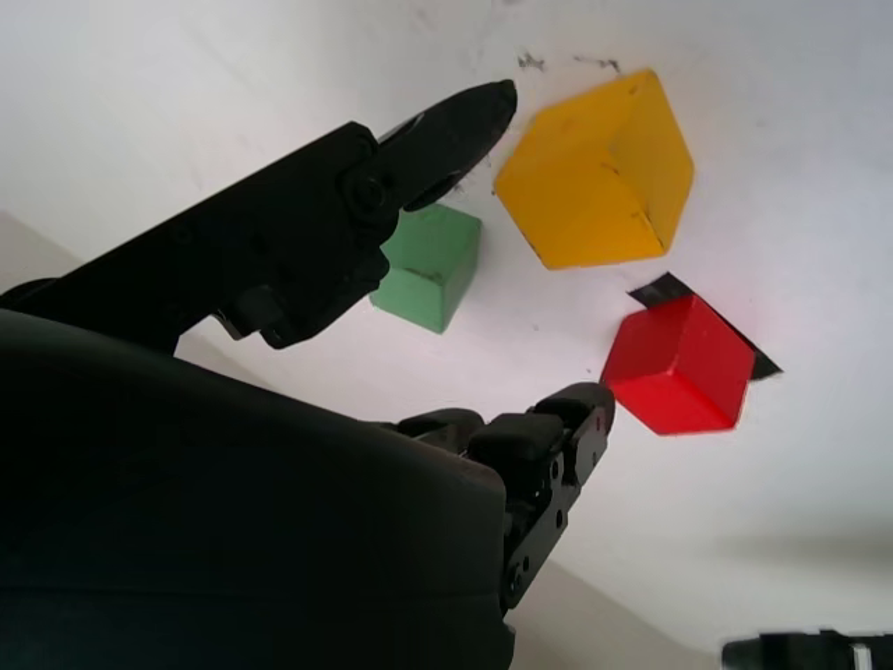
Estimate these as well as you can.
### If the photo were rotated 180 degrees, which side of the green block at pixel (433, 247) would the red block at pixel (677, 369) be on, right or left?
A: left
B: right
A

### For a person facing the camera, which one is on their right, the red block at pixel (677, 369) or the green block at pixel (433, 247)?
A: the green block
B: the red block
A

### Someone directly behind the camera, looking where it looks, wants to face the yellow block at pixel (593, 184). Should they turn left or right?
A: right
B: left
A

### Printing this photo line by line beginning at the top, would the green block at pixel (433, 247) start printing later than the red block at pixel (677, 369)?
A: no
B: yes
A

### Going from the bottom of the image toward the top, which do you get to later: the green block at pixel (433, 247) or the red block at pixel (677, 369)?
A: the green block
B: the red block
A

